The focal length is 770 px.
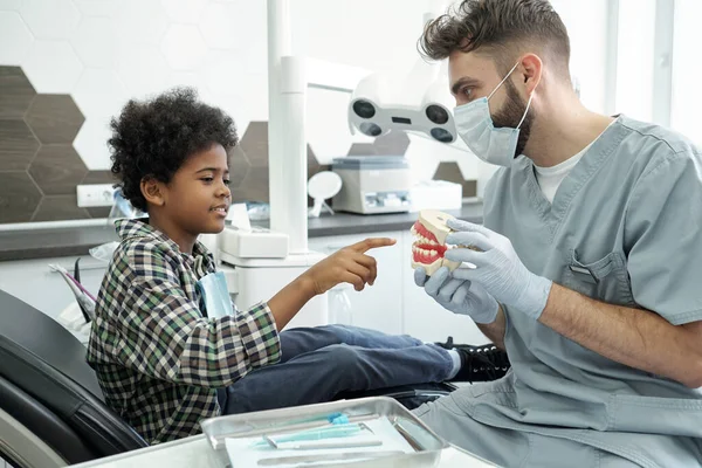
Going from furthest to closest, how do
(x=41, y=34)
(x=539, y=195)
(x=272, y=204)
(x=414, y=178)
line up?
(x=414, y=178) → (x=41, y=34) → (x=272, y=204) → (x=539, y=195)

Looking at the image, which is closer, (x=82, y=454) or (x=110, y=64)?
(x=82, y=454)

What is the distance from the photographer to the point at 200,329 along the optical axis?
4.46ft

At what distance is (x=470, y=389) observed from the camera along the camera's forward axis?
153 cm

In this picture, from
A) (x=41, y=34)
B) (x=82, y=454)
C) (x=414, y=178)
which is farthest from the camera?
(x=414, y=178)

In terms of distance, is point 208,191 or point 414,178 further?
point 414,178

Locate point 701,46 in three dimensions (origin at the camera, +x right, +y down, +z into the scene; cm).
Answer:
(146, -78, 320)

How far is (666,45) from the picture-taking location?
10.9ft

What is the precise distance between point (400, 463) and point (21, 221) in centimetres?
248

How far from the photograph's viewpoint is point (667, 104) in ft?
11.0

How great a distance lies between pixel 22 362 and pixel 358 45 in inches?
105

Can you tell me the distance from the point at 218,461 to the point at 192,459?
4cm

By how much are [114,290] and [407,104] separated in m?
0.82

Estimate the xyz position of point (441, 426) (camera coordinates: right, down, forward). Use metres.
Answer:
(0.17, 0.37, 1.46)

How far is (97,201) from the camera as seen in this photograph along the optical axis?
3084mm

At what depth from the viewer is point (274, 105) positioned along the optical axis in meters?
2.13

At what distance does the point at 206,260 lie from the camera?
5.67 feet

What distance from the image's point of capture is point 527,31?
1.48 meters

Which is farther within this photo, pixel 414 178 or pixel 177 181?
pixel 414 178

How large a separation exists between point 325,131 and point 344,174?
254 mm

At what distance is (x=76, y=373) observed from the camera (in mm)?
1404

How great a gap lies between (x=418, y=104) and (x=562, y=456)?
0.89m

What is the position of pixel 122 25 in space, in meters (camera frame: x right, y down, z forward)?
(-0.92, -0.84, 3.07)
